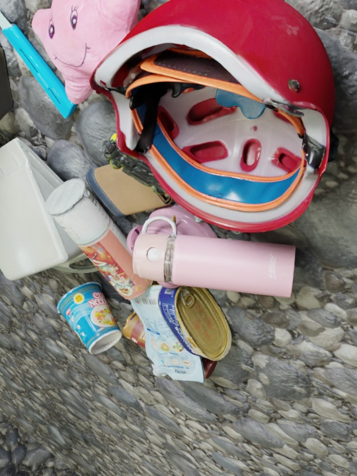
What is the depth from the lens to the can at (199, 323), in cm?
96.0
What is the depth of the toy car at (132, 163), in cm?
71.2
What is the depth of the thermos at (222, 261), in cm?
76.9
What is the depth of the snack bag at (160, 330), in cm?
102.8
